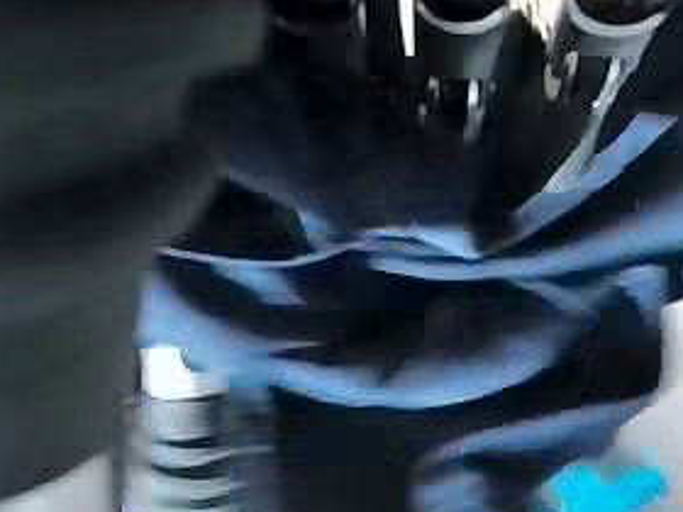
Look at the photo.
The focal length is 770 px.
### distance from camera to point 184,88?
Around 0.064 m

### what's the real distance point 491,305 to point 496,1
Around 0.059 m

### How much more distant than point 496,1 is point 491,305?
Around 0.041 m

